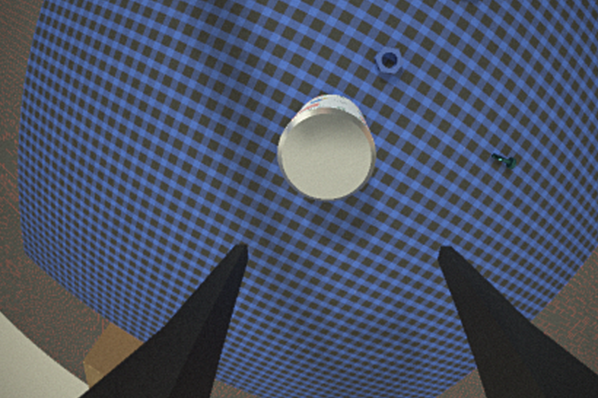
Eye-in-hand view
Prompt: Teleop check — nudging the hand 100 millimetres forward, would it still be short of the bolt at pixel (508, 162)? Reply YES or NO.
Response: YES

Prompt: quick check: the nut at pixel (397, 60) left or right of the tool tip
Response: Right, as far as I can tell.

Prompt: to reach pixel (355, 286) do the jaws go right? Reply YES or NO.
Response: YES

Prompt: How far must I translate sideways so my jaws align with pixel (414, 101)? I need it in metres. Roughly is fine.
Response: Looks like 0.09 metres right.

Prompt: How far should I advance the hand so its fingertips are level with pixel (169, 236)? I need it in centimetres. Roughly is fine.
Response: Something like 22 centimetres.

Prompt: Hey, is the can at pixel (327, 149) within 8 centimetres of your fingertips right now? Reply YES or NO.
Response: NO

